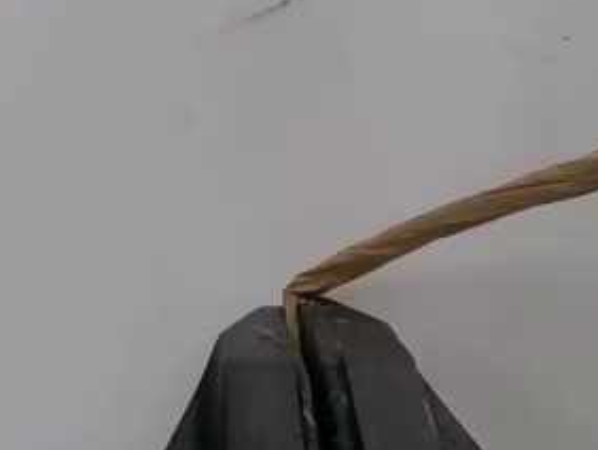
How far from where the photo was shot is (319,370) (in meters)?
0.08

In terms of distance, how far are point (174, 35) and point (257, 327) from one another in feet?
0.20

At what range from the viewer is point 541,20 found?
127mm

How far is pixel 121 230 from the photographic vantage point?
109mm

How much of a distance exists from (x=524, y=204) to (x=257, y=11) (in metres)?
0.06

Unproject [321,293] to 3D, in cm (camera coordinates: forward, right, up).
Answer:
(9.7, 0.2, -0.8)

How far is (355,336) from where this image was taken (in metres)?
0.08

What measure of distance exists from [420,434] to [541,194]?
0.04 m

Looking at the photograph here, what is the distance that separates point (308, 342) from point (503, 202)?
0.099ft

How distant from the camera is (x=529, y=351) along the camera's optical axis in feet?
0.29

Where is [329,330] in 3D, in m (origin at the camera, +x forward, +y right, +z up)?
(0.083, 0.003, -0.010)

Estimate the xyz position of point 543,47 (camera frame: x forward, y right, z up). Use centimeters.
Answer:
(12.2, 3.4, 2.5)

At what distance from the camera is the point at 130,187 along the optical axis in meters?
0.11

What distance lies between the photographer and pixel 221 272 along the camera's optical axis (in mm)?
102

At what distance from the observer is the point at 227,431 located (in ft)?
0.22

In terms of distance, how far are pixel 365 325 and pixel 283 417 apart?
16 mm

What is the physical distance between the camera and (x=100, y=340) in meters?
0.10
